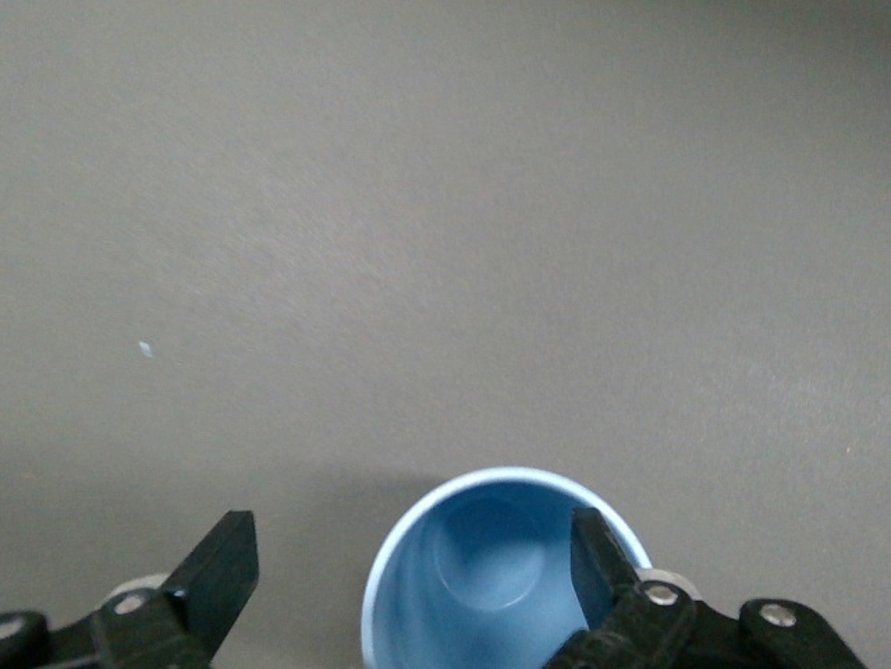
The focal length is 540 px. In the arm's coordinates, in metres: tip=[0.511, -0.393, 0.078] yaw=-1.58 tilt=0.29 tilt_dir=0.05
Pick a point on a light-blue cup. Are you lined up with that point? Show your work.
Light-blue cup: pixel (468, 591)
Where the gripper would land: (430, 516)
Gap right in the image ≈ 0.015 m
Gap up in the image ≈ -0.034 m
Image right, in the arm's axes = (cos(yaw), sin(yaw)) = (cos(-1.58), sin(-1.58)) = (-0.009, -1.000)
Image up, in the arm's axes = (-sin(yaw), cos(yaw)) = (1.000, -0.009)
Move = gap right * image right + gap up * image up = 0.015 * (-0.009, -1.000) + (-0.034) * (1.000, -0.009) = (-0.034, -0.015) m
Target = tip + move = (0.511, -0.393) + (-0.034, -0.015) = (0.477, -0.408) m
Length of the move = sqrt((-0.034)^2 + (-0.015)^2) = 0.037 m
Lined up (within 0.02 m)? 0.037 >= 0.02, so no
